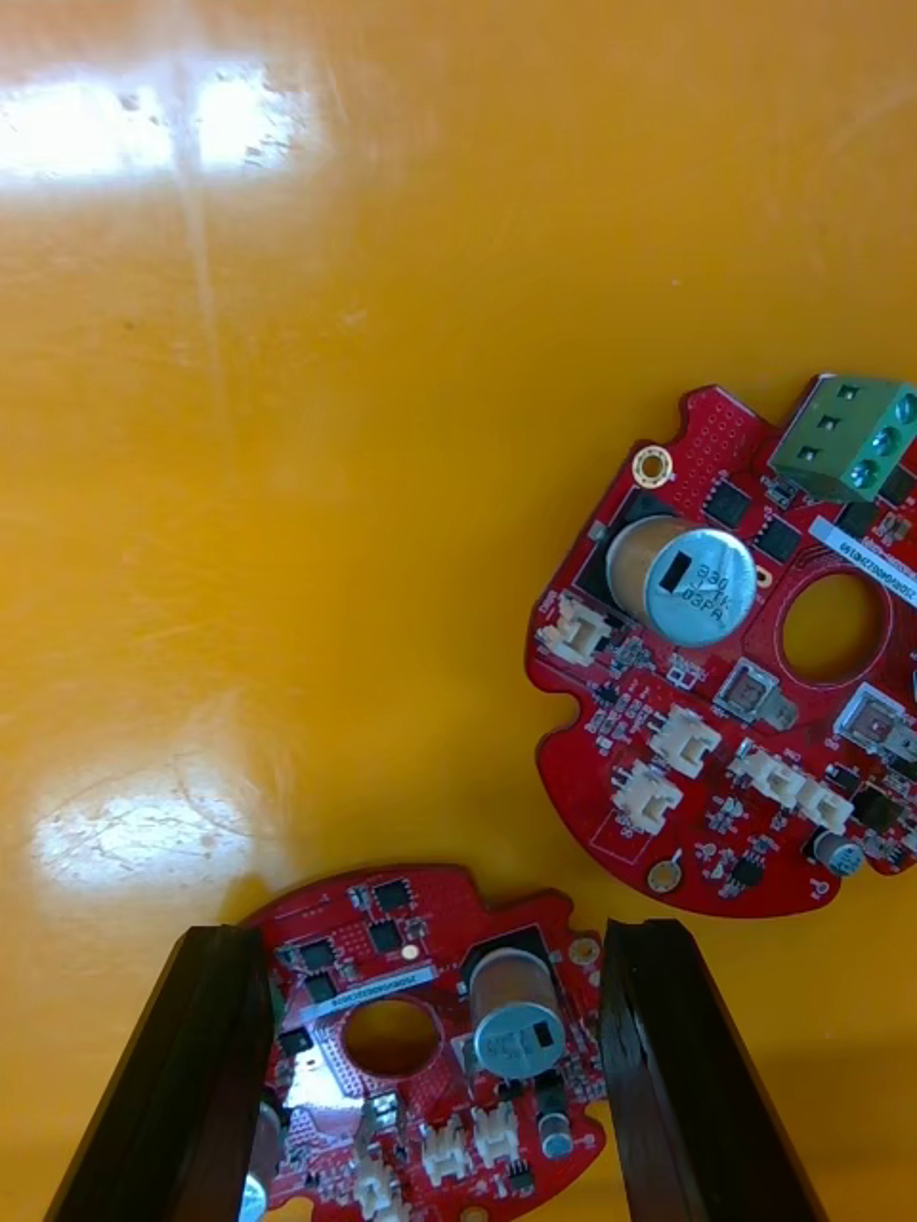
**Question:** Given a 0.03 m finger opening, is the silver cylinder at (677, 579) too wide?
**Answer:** No

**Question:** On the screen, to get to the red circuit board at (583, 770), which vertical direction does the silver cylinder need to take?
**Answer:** Down

